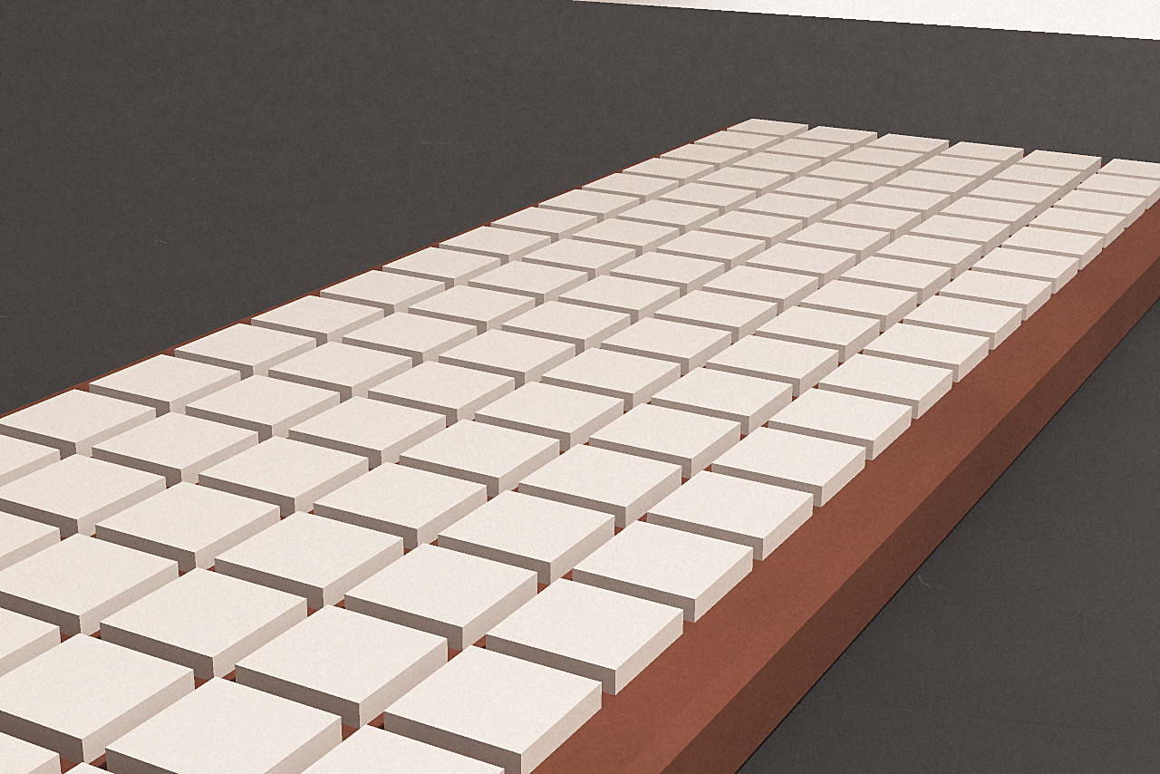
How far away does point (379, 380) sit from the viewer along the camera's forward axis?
0.890ft

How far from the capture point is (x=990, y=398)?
0.271 m

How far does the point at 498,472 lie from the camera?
0.234 m

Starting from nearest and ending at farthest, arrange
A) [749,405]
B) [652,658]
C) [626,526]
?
[652,658] → [626,526] → [749,405]

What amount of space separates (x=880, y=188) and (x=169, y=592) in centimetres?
23.2

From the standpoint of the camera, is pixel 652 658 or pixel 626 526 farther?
pixel 626 526

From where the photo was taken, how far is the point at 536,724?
17.3 centimetres

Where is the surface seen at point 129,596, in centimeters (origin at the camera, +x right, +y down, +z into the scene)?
(-5.1, 2.4, 20.1)

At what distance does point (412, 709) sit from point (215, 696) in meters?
0.020

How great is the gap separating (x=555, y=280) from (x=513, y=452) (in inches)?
3.33

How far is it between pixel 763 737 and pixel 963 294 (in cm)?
13.7

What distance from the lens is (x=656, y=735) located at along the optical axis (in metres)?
0.177

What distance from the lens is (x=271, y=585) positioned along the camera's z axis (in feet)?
0.671

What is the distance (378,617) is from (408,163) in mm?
306

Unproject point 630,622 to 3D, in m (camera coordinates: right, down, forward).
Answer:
(0.006, 0.026, 0.193)

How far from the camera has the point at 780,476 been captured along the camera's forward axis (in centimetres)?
23.3

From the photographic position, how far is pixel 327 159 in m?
0.493

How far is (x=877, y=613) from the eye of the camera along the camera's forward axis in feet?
0.765

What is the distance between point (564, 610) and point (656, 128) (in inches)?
14.15

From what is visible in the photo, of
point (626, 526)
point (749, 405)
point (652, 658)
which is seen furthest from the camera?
point (749, 405)

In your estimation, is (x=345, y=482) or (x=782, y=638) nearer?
(x=782, y=638)

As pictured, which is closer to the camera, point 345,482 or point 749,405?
point 345,482

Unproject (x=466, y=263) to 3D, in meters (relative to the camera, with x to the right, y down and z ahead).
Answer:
(-0.021, -0.023, 0.330)
